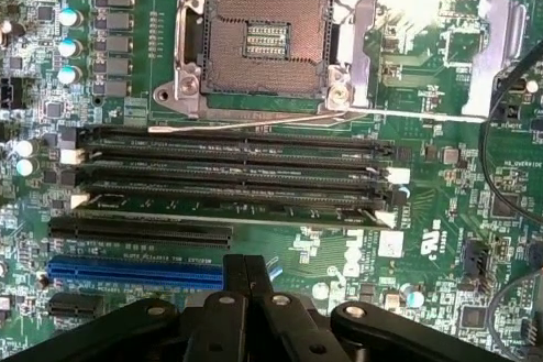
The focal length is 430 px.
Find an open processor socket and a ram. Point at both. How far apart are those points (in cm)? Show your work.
Open processor socket: at (261, 41), depth ≈ 20.2 cm
Ram: at (234, 196), depth ≈ 21.0 cm
Difference across the image ≈ 7.4 cm
Depth difference = 21.0 - 20.2 = 0.8 cm
Distance = √(difference across the image² + depth difference²) = √(7.4² + 0.8²) = 7.4 cm
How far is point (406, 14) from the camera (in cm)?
19.9
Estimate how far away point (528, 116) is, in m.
0.201
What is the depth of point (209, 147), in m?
0.209
